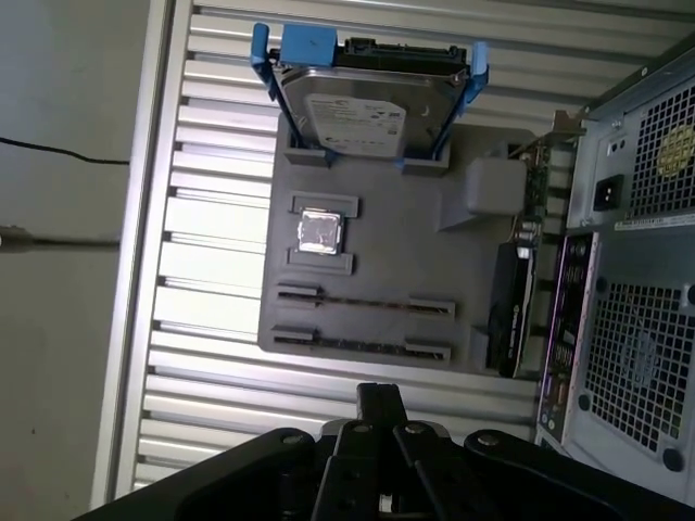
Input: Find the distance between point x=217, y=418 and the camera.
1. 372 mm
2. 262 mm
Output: 1. 372 mm
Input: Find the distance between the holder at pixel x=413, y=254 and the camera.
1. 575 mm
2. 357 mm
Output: 2. 357 mm
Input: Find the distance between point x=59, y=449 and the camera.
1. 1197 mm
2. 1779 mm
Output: 1. 1197 mm
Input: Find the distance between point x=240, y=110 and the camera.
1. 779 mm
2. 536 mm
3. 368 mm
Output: 3. 368 mm
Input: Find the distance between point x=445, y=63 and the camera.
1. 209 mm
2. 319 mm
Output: 1. 209 mm
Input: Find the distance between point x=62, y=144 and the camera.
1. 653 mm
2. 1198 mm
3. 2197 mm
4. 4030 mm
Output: 2. 1198 mm
